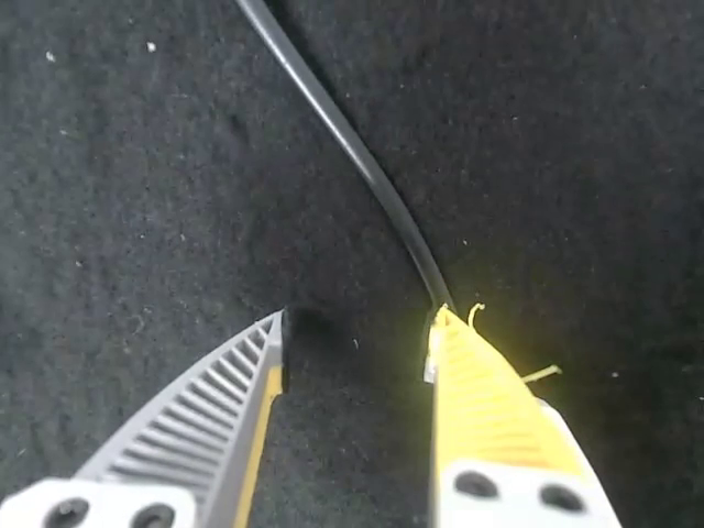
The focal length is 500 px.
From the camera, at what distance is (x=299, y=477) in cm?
13.2

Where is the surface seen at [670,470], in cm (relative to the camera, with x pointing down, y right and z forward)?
(5.6, 8.7, 13.1)

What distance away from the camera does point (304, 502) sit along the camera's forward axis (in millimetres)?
132

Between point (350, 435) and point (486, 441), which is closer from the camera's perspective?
point (486, 441)

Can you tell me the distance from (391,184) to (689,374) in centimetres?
9.1

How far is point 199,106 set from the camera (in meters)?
0.121

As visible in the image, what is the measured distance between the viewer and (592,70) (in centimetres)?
11.9

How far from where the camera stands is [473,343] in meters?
0.111

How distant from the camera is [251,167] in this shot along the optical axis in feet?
0.401

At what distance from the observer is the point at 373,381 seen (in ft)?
0.422

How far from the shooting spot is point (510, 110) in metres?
0.121

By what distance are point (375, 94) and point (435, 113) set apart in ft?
0.049

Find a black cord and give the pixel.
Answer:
(352, 144)

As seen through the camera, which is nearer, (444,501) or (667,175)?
(444,501)

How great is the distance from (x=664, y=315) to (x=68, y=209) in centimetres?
15.0

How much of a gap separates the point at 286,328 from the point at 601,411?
8.4 centimetres

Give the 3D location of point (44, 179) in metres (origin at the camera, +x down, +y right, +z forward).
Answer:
(-0.019, -0.072, 0.122)

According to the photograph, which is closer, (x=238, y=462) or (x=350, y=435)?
(x=238, y=462)
